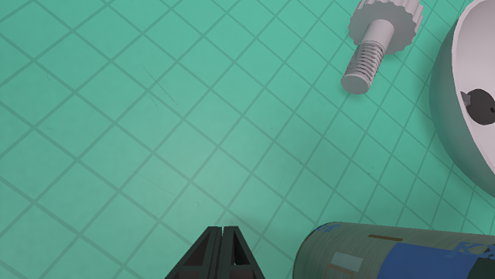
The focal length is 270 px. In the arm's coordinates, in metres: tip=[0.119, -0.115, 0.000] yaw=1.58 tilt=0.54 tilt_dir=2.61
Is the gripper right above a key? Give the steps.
Key: pixel (479, 106)
Going straight down, the gripper lands at: (216, 238)
Error right in the picture ≈ 0.185 m
Error up in the picture ≈ 0.080 m
Picture right, in the arm's axes = (cos(yaw), sin(yaw)) = (cos(1.58), sin(1.58)) = (-0.009, 1.000)
Picture up, in the arm's axes = (-sin(yaw), cos(yaw)) = (-1.000, -0.009)
Move = error right × picture right + error up × picture up = 0.185 × (-0.009, 1.000) + 0.080 × (-1.000, -0.009) = (-0.082, 0.184) m
Goal = tip + move = (0.119, -0.115) + (-0.082, 0.184) = (0.037, 0.069) m
Distance to move = √((-0.082)² + 0.184²) = 0.201 m
Lined up (within 0.02 m)? 0.201 ≥ 0.02, so no
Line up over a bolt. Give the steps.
Bolt: pixel (377, 37)
Going straight down, the gripper lands at: (216, 238)
Error right in the picture ≈ 0.084 m
Error up in the picture ≈ 0.104 m
Picture right, in the arm's axes = (cos(yaw), sin(yaw)) = (cos(1.58), sin(1.58)) = (-0.009, 1.000)
Picture up, in the arm's axes = (-sin(yaw), cos(yaw)) = (-1.000, -0.009)
Move = error right × picture right + error up × picture up = 0.084 × (-0.009, 1.000) + 0.104 × (-1.000, -0.009) = (-0.105, 0.083) m
Goal = tip + move = (0.119, -0.115) + (-0.105, 0.083) = (0.014, -0.032) m
Distance to move = √((-0.105)² + 0.083²) = 0.134 m
Lined up to begin with (within 0.02 m)? 0.134 ≥ 0.02, so no
